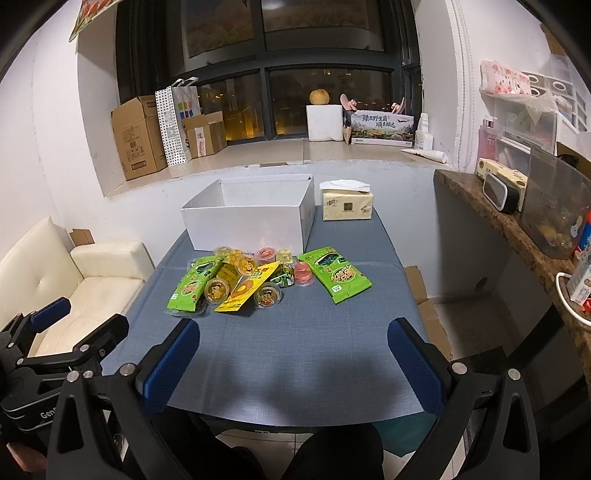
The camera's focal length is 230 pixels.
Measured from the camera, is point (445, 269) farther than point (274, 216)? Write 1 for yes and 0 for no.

1

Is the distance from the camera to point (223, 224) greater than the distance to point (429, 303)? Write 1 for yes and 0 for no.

0

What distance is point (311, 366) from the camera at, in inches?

About 11.5 inches.

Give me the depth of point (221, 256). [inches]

17.5 inches.

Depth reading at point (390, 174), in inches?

Roughly 26.5 inches.

